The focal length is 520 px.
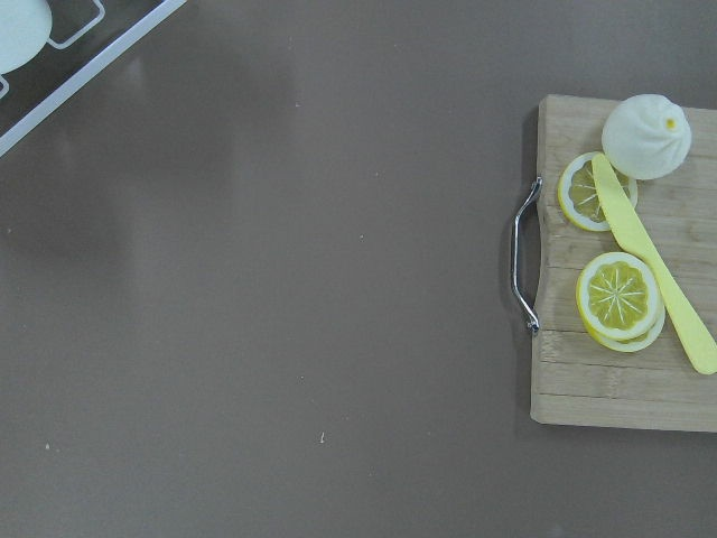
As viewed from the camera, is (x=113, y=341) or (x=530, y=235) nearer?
(x=113, y=341)

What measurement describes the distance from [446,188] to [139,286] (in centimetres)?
23.2

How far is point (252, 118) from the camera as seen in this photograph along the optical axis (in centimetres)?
38.5

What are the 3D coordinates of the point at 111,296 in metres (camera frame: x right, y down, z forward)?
(-0.174, 0.017, 0.366)

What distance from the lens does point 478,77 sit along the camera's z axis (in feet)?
1.311

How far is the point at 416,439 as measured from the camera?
14.47 inches

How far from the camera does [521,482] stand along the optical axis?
369mm

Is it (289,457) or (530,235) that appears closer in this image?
(289,457)

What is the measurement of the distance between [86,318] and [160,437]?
0.097 meters

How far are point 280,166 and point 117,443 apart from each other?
0.224 metres

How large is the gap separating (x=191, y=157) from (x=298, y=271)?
115mm

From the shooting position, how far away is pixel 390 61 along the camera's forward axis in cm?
39.7

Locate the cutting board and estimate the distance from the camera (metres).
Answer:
(604, 388), 0.365 metres

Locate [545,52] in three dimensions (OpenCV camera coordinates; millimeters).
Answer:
(145, -171, 405)

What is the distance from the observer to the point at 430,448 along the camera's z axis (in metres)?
0.367

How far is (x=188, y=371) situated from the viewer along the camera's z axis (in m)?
0.363

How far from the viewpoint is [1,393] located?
35.4 centimetres
